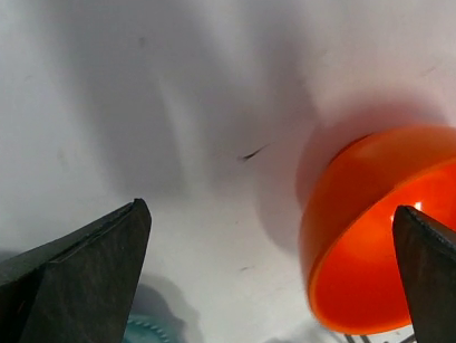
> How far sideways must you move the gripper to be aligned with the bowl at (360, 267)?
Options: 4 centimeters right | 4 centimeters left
4 centimeters right
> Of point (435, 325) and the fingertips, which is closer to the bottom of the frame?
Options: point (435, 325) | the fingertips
point (435, 325)
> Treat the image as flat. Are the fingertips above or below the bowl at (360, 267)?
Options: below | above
above
